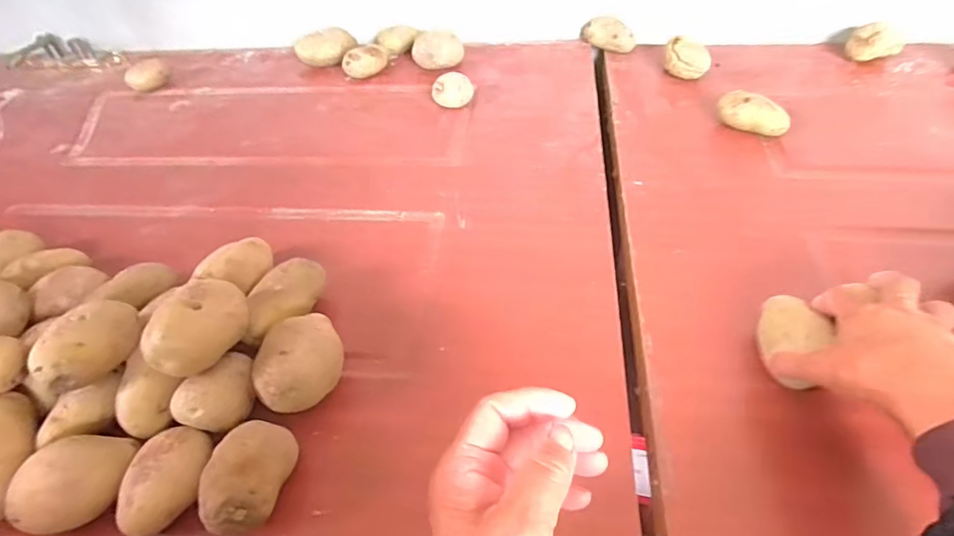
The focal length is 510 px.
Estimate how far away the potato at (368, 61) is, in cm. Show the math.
Edge pixels: (341, 61), (390, 61)
Actual span ≈ 7.3 cm
Apparent span = 390 − 341 = 49 px
Distance from the camera = focal length × actual span / apparent span = 510 × 7.3 / 49 = 76.0 cm
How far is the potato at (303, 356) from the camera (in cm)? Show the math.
Edge pixels: (298, 316), (297, 412)
Actual span ≈ 7.5 cm
Apparent span = √((298 − 297)² + (412 − 316)²) = 96 px
Distance from the camera = focal length × actual span / apparent span = 510 × 7.5 / 96 = 39.8 cm
